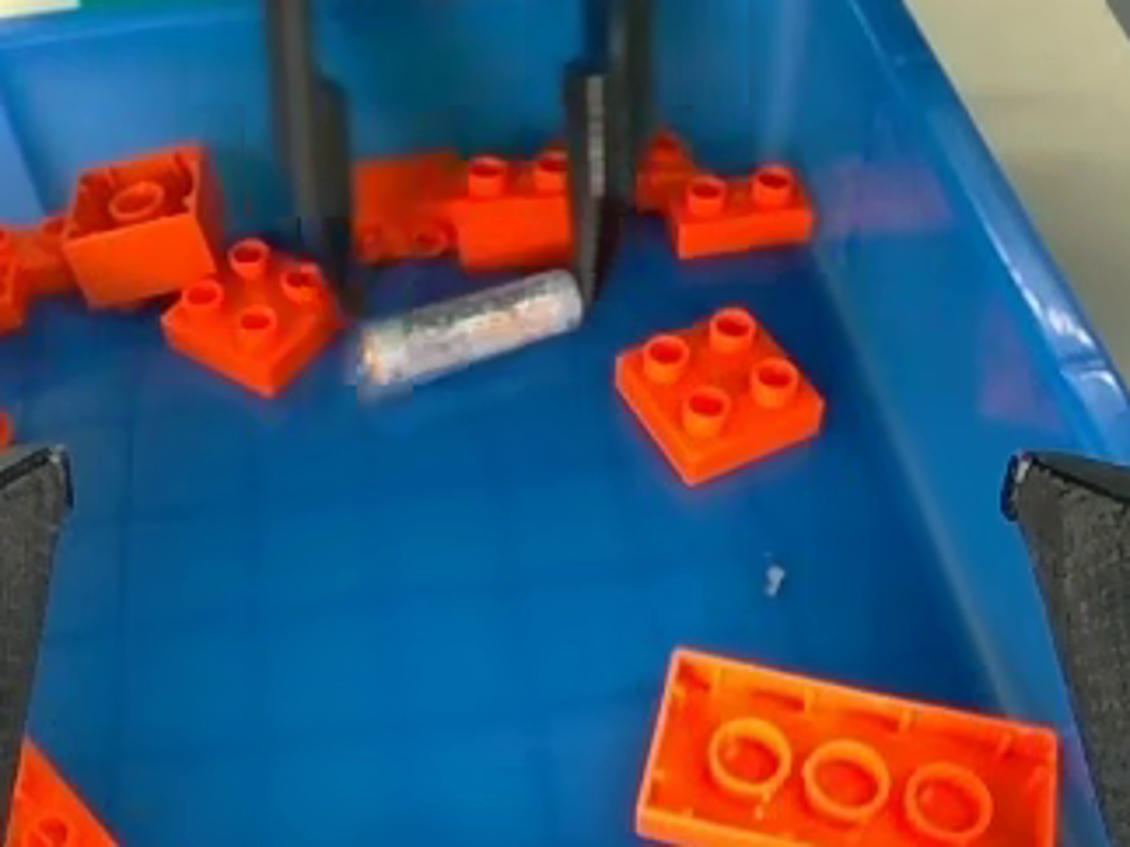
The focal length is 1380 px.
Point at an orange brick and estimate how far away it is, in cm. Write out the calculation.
Pixel: (914, 803)
Opposite edges: (653, 745), (1053, 833)
Apparent size = √((1053 − 653)² + (833 − 745)²) = 410 px
True size ≈ 5.9 cm
Depth = focal length × true size / apparent size = 1380 × 5.9 / 410 = 19.9 cm
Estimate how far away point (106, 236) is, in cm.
29.1
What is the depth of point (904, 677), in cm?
22.7
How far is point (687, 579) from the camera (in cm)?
24.5
